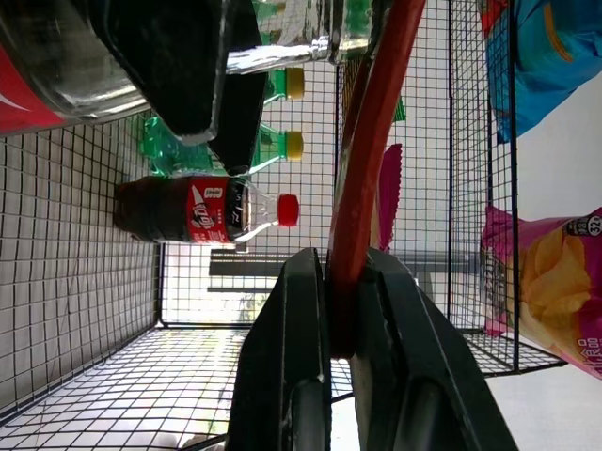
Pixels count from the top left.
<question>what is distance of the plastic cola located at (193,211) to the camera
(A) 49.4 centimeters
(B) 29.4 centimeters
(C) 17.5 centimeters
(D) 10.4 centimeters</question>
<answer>B</answer>
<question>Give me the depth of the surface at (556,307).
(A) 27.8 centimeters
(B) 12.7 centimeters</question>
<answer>A</answer>
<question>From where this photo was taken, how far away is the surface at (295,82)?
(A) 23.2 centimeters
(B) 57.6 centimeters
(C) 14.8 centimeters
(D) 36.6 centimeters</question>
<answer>D</answer>
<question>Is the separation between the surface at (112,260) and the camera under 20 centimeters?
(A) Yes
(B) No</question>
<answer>B</answer>
